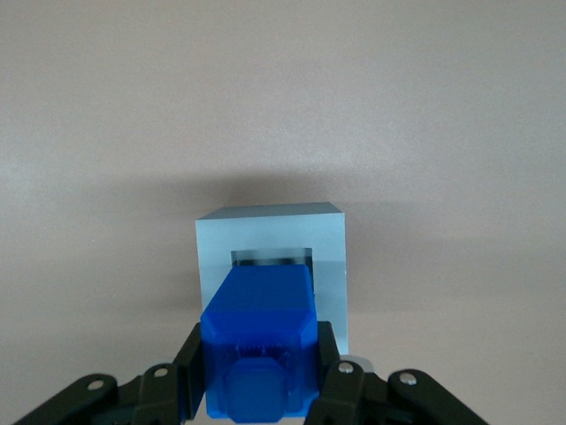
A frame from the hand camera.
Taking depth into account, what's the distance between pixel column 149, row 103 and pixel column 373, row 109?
18.3 cm
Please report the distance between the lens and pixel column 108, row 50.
27.3 cm
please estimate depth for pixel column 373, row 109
27.6 cm
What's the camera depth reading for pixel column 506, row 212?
28.3 cm
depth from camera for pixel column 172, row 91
27.6 cm
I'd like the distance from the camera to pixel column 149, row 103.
27.7 cm
